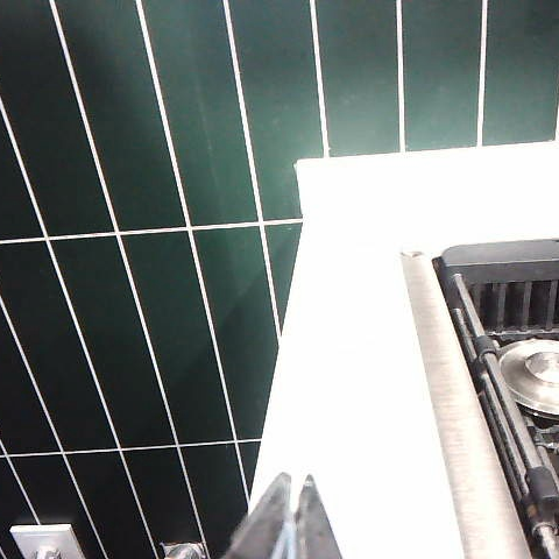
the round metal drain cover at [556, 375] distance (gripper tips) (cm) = 31.8
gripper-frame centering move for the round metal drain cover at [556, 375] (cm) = right by 15.3; down by 15.9
